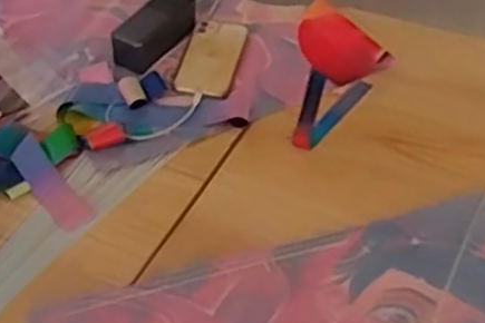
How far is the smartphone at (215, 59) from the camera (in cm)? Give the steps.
Edge pixels: (222, 22), (197, 94)
Actual size across the line of sight ≈ 10.3 cm
Apparent size = √((222 − 197)² + (94 − 22)²) = 76 px
Focal length ≈ 770 px
Distance = focal length × actual size ÷ apparent size = 770 × 10.3 ÷ 76 = 104.4 cm
